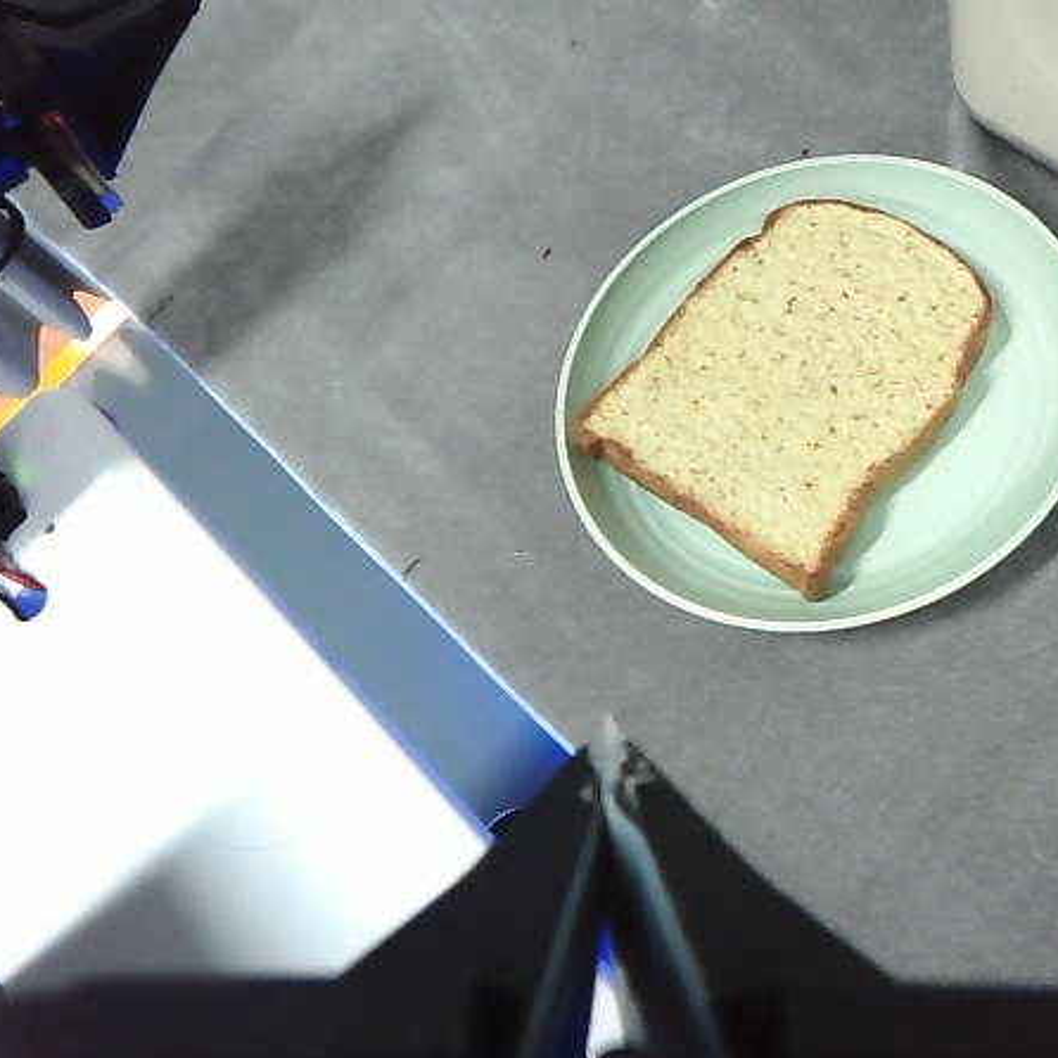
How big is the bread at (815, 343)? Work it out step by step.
Physical span ~ 14.3 cm
Edge pixels: (694, 517), (902, 220)
Span in pixels = sqrt((902 - 694)**2 + (517 - 220)**2) = 363 px
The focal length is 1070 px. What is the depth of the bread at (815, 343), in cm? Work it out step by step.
Depth = focal length * physical span / span in pixels = 1070 * 14.3 / 363 = 42.2 cm
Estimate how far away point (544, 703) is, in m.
0.409
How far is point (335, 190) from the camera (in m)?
0.542
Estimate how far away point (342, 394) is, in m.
0.492
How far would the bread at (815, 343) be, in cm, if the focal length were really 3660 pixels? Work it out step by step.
Depth = focal length * physical span / span in pixels = 3660 * 14.3 / 363 = 144.2 cm
